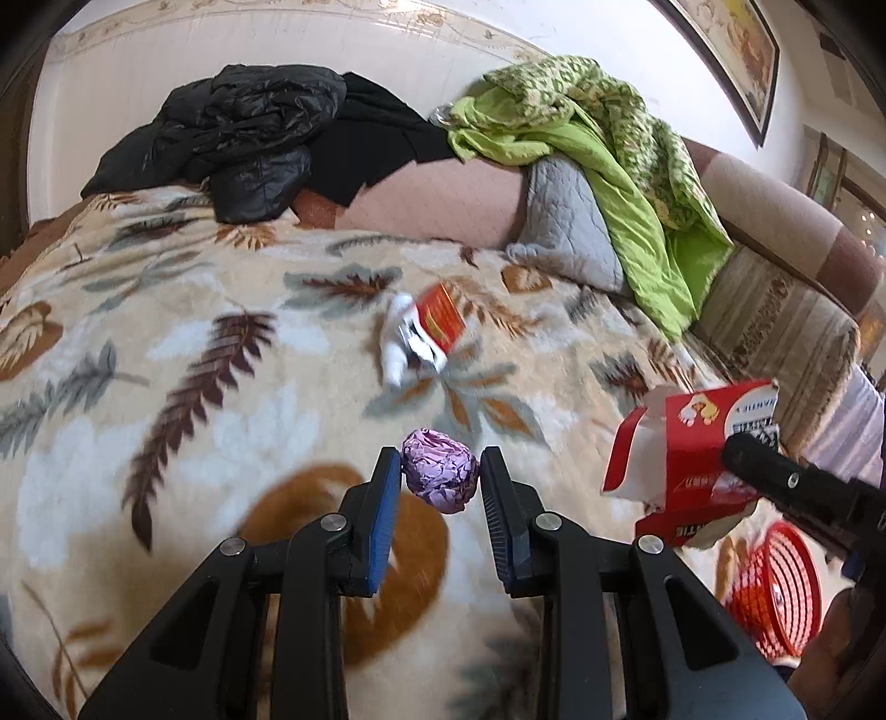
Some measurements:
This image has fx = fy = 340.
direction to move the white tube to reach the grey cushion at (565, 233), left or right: right
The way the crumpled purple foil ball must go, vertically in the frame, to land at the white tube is up.
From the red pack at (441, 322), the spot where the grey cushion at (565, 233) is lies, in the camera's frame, 243 millimetres to the right, 222 millimetres up and 287 millimetres forward.
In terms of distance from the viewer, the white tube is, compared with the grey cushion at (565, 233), closer.
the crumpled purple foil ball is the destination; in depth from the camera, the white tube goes closer
